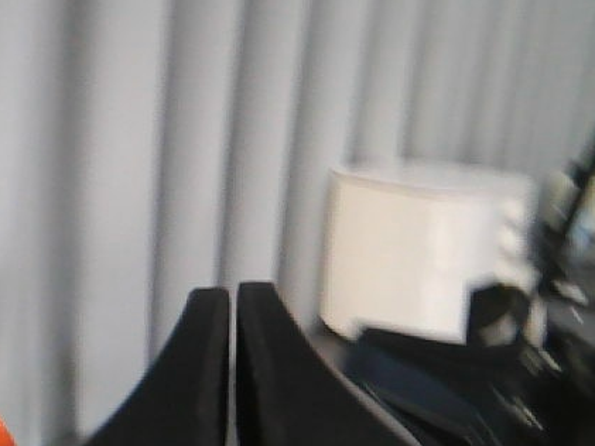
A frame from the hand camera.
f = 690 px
> Of the surface at (62,167) and the surface at (450,400), which one is farther from the camera?
surface at (62,167)
> distance camera the surface at (361,52)
(in centimetres) Just the number.
98.6
> which is deeper the surface at (161,225) or the surface at (322,40)
surface at (322,40)
> The surface at (139,270) or the surface at (55,59), farther from camera?
surface at (139,270)
> Roughly how far is the surface at (139,270) from the surface at (361,52) in the actual scene? (in centimetres) Just the number.
44.5
